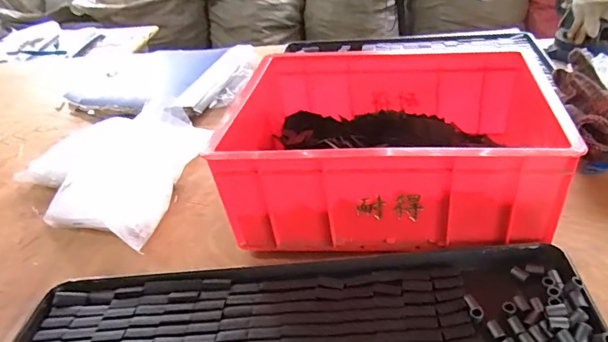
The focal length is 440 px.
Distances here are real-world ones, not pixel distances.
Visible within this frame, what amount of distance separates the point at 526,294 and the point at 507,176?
12.8cm

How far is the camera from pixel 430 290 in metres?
0.463

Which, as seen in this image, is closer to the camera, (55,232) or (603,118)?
(603,118)

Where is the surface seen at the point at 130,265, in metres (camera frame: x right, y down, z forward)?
(-0.213, 0.122, 0.595)

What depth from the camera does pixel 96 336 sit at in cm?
48.9

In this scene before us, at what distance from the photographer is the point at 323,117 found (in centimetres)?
74.1

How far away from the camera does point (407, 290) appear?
468 millimetres

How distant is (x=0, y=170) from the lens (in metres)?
0.841

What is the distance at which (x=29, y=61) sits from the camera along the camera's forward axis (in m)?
1.411

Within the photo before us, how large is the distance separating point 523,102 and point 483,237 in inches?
10.82

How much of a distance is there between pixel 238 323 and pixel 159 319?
8.7 centimetres

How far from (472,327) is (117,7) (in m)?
2.351

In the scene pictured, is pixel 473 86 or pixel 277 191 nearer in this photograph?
pixel 277 191

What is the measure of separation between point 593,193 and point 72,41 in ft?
5.034

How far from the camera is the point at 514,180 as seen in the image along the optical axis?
44.2cm

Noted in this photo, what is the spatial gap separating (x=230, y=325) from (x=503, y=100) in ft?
1.701

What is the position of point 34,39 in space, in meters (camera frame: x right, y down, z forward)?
(-0.778, -0.379, 1.507)

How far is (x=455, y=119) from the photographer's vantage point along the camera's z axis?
70.9 centimetres

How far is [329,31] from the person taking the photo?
8.121ft

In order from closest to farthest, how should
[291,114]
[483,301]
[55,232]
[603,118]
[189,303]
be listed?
[483,301] < [189,303] < [603,118] < [55,232] < [291,114]

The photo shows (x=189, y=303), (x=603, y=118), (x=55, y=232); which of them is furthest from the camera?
(x=55, y=232)

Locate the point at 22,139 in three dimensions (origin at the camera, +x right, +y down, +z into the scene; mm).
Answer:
(-519, -54, 945)

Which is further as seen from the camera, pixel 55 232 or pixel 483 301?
pixel 55 232
